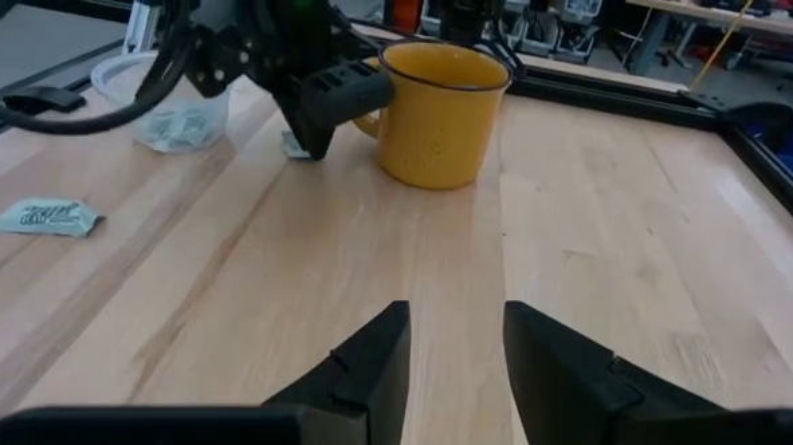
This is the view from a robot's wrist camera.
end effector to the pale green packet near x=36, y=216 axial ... 175 millimeters
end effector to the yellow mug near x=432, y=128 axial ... 250 millimeters
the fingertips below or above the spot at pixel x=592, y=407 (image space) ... Above
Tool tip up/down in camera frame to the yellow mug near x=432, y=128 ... Up
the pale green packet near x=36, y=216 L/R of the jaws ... Left
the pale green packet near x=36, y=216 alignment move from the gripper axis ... 256 millimeters left and 26 millimeters down
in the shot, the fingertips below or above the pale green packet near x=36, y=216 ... Below
